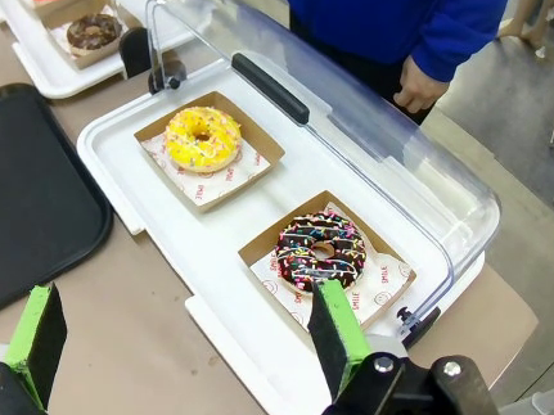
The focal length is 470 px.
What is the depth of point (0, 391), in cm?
7.9
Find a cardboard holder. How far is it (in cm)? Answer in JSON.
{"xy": [255, 134], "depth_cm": 57.4}
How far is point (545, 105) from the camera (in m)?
1.804
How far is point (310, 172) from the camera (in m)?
0.558
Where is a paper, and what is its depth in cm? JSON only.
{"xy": [203, 188], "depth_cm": 54.4}
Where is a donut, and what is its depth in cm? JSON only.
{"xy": [325, 230], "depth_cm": 46.4}
